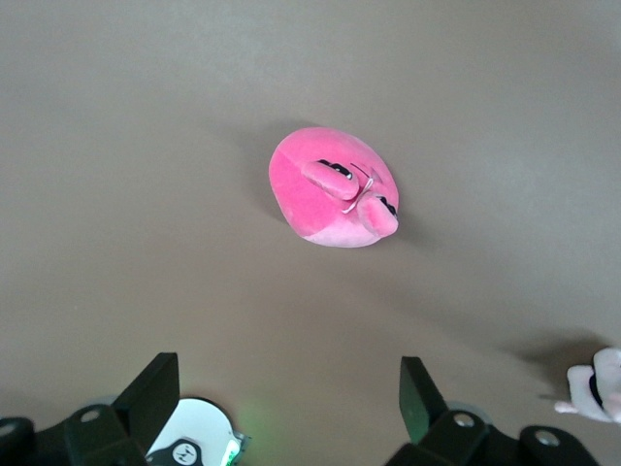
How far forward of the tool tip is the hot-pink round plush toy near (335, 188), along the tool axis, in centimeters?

23.8 cm in the pointing direction.

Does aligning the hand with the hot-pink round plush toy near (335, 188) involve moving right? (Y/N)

Y

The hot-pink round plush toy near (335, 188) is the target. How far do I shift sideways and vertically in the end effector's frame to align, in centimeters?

It's 3.3 cm to the right and 9.2 cm up.

